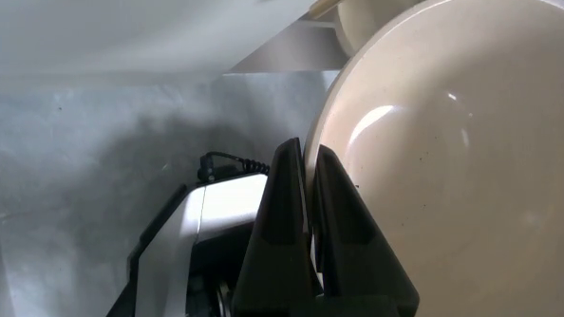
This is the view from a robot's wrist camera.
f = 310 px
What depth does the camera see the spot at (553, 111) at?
It's roughly 0.138 meters from the lens.
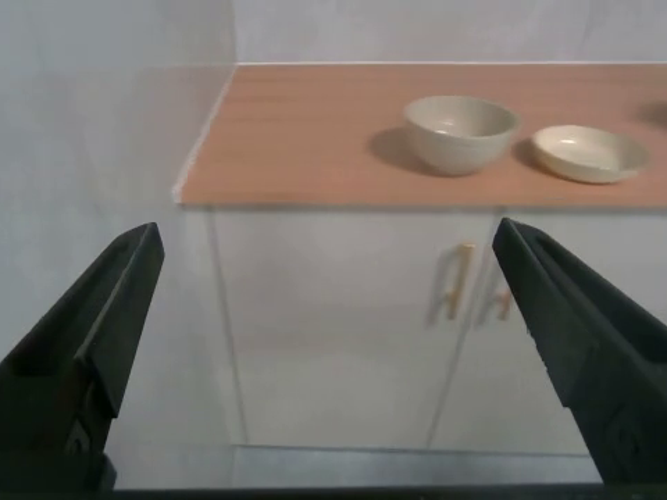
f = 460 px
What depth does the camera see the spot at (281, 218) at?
It's roughly 0.577 meters from the lens.
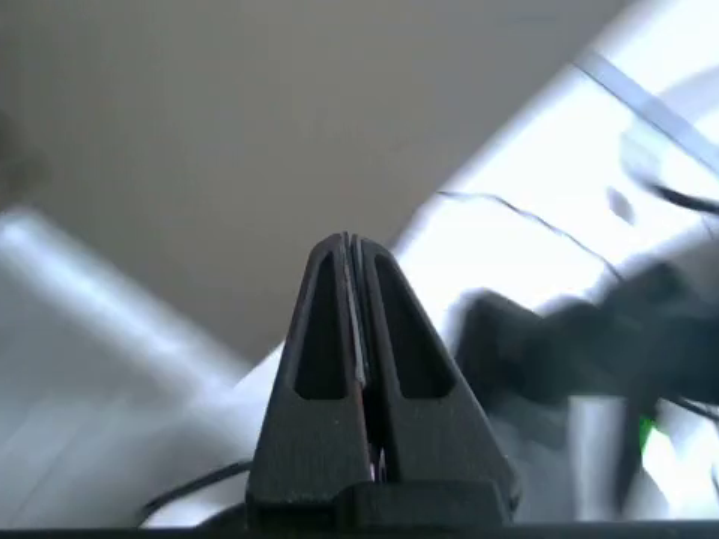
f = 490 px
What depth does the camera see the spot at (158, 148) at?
It's roughly 0.447 meters from the lens.
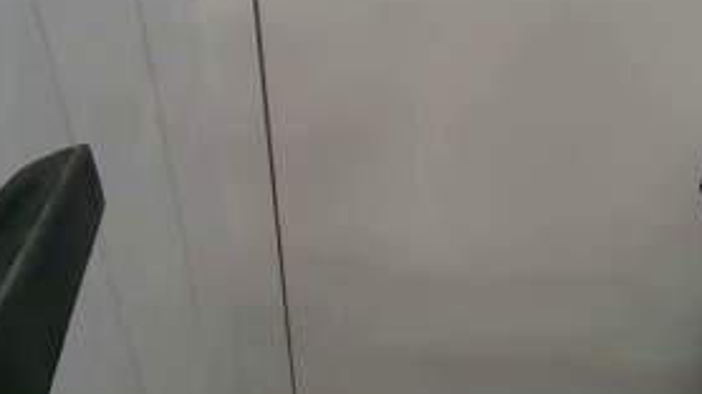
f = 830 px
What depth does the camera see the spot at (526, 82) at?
It's roughly 0.472 meters from the lens.
